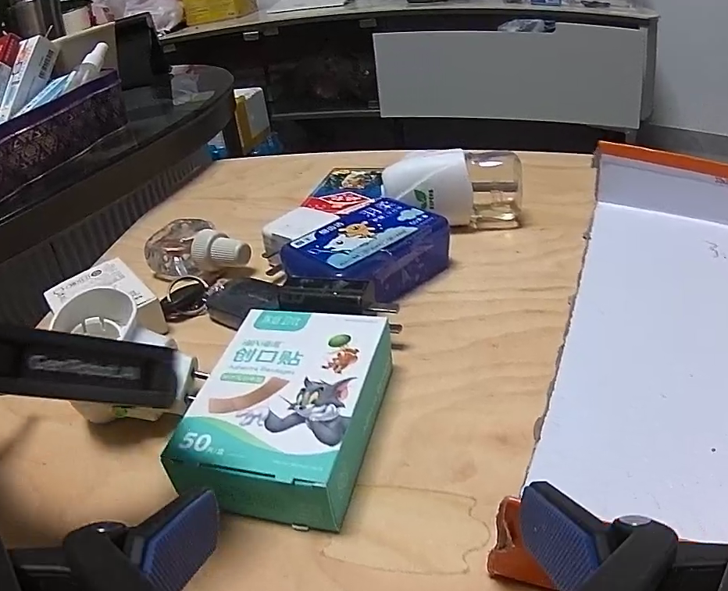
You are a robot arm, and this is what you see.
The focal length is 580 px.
**How far into the scene is point 327,98, counting from the camera? Give it in inches. No need to be exact.**
56 inches

**Compute the depth of point 44,411 in camera coordinates. Give it in inches. No need to be exact.**
11 inches

**How far is it from point 373,1 over to point 218,449? Give it in inches. No need to be exact.**
58 inches

**Measure point 327,98 to point 44,411, straight line. Give it in inches. No need to be exact.**
50 inches

**Measure how far point 667,63 and point 3,197 are from each other. Give it in inches. No need to be exact.**
63 inches

